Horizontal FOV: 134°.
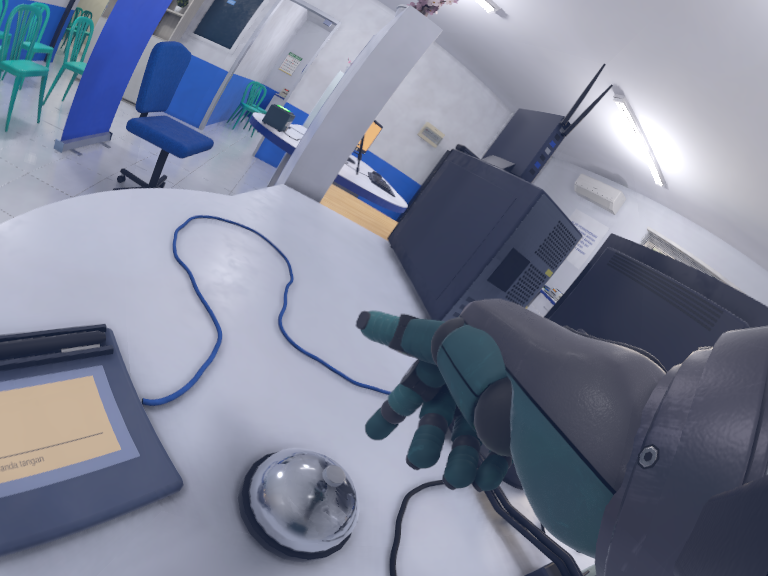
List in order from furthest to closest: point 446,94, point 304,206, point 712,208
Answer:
point 446,94 > point 712,208 > point 304,206

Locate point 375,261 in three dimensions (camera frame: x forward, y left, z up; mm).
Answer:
(763, 20, 62)

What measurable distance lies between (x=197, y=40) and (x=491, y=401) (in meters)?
4.788

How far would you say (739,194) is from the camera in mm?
1436

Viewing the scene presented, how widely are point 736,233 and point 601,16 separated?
93.84 inches

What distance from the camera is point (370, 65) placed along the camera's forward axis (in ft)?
2.366

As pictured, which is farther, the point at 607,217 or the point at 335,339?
the point at 607,217

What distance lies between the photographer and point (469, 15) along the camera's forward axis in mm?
2368

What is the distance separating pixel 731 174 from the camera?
138.4cm

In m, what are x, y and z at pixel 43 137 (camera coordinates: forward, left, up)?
(1.241, 2.410, 1.065)

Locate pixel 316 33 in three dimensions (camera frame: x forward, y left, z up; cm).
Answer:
(568.9, 150.1, 565.8)

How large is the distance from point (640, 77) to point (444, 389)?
276.3 centimetres

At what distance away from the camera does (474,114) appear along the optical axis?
13.727ft

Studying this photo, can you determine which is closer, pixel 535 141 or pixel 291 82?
pixel 535 141

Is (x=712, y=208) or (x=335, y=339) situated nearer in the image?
(x=335, y=339)

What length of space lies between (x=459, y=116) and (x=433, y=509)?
482.7 centimetres

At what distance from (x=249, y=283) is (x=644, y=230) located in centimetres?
430.3

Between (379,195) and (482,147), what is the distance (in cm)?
353.1

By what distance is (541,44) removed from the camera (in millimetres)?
2100

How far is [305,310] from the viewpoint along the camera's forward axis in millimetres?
423

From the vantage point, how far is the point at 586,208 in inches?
154.44

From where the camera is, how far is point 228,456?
0.199 m

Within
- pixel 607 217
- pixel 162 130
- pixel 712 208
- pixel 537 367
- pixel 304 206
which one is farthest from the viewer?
pixel 607 217
